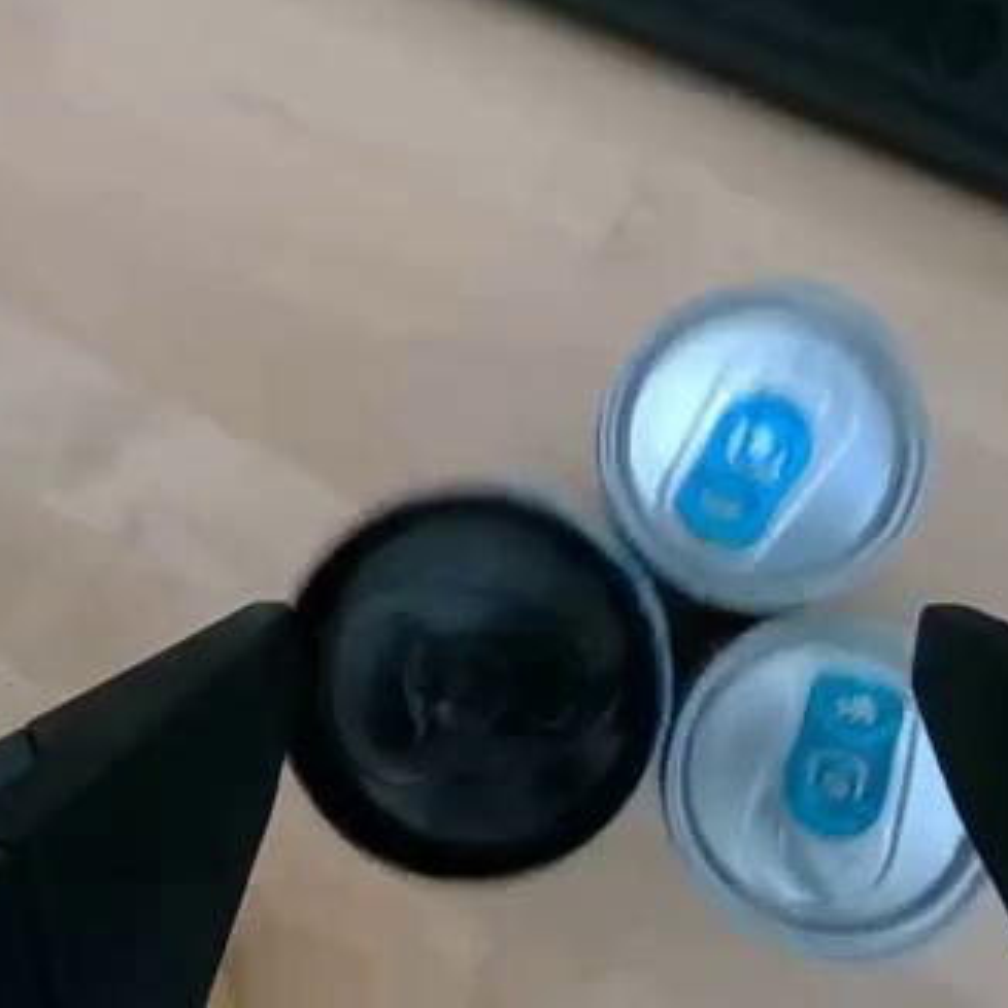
object width the silver can located at (765, 440): 0.051 meters
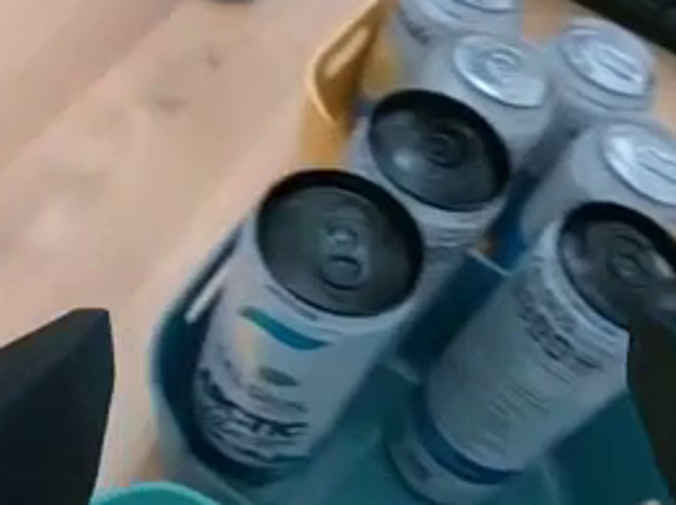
object width the silver soda can located at (327, 260): 0.052 meters
